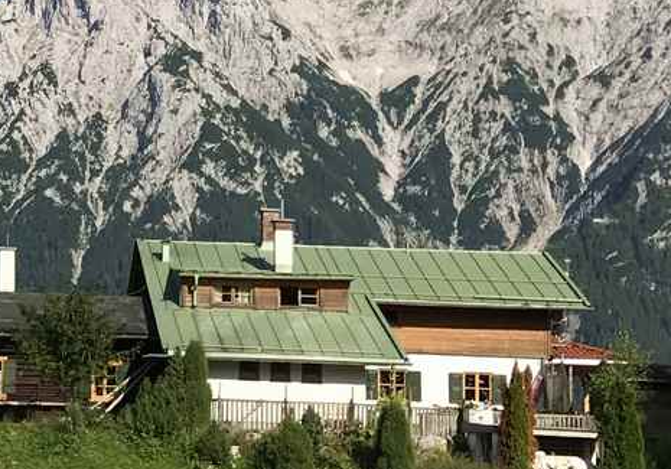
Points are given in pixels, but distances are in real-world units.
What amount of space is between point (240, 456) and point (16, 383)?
14.7 metres

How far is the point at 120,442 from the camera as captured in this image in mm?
62009

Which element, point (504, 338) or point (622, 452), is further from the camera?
point (504, 338)

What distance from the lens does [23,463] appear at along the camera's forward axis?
196 feet

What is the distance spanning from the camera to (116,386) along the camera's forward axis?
72.9m

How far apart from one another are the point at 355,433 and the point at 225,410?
4.93 metres

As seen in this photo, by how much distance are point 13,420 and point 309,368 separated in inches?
451

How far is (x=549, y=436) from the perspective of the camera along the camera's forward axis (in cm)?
6686

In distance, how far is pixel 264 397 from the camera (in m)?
69.3

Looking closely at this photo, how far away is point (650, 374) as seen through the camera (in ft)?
243

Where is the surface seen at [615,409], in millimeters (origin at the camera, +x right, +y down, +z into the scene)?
(9258, 5771, 62277)

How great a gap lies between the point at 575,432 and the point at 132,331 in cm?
1816

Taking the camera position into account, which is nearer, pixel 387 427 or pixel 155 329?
pixel 387 427

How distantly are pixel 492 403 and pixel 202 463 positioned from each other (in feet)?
52.9

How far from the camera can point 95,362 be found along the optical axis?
6922cm

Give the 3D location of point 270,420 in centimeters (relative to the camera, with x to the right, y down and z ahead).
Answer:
(-227, 651, 6597)

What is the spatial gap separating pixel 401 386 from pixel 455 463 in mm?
12131

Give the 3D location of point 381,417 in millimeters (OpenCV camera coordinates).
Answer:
(1509, 5987, 61568)

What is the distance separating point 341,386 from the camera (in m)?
70.4

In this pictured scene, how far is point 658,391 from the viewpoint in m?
74.3
